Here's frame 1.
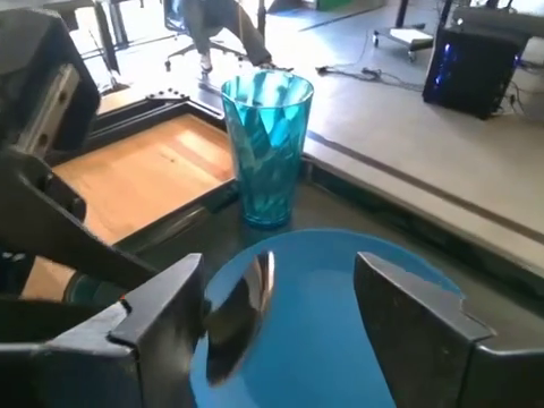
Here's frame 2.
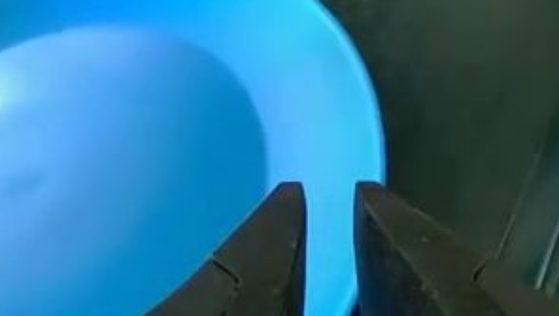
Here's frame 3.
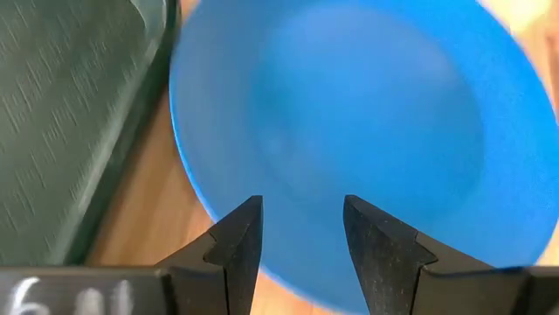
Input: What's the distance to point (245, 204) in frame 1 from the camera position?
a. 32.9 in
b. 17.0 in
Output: b. 17.0 in
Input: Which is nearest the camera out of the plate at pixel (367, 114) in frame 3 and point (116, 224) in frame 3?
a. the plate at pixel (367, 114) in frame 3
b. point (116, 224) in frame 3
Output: b. point (116, 224) in frame 3
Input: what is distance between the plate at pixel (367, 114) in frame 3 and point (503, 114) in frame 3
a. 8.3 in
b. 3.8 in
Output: b. 3.8 in
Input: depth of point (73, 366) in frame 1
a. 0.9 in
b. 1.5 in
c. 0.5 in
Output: b. 1.5 in
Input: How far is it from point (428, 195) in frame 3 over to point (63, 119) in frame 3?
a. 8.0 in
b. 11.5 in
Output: a. 8.0 in
